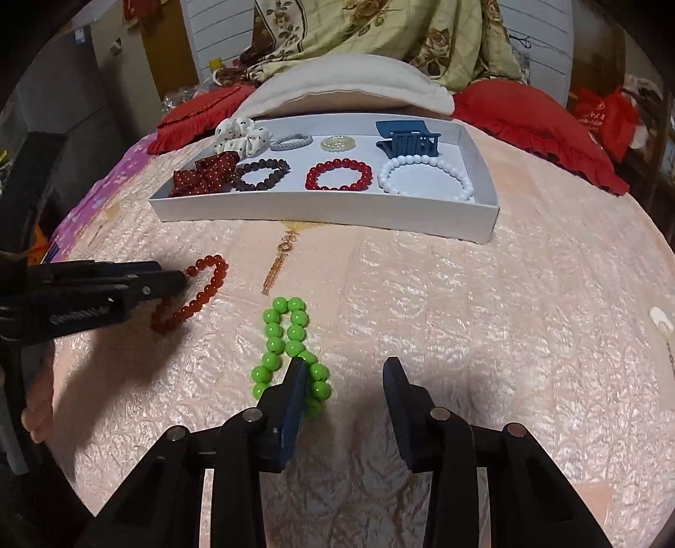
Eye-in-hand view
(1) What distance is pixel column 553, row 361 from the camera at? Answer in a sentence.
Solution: Pixel column 553, row 361 has a depth from the camera of 11.2 cm.
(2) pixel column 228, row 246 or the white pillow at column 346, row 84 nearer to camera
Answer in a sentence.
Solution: When pixel column 228, row 246 and the white pillow at column 346, row 84 are compared by distance to the camera, the closer is pixel column 228, row 246.
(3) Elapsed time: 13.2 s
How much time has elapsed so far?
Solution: 13.2 seconds
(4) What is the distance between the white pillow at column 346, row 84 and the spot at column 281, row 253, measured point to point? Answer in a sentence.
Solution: Measured point to point, the white pillow at column 346, row 84 and the spot at column 281, row 253 are 35.3 cm apart.
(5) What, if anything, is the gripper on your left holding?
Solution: It is holding a bracelet of reddish-orange beads.
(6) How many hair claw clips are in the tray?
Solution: Just one.
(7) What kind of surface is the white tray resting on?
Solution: It rests on a shiny, crinkled, pale peach cover, which looks like bedding.
